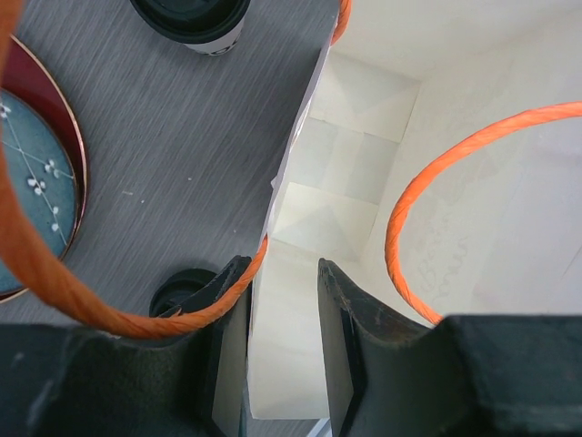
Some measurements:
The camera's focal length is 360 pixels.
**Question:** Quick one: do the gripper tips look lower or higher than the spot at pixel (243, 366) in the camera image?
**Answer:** In the camera image, the gripper tips appear higher than the spot at pixel (243, 366).

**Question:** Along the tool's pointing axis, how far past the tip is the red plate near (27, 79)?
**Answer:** Looks like 24.0 cm.

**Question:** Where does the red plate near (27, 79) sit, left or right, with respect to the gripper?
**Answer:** Left for the red plate near (27, 79).

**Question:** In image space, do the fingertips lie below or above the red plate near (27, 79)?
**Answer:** The fingertips appear below the red plate near (27, 79) in the image.

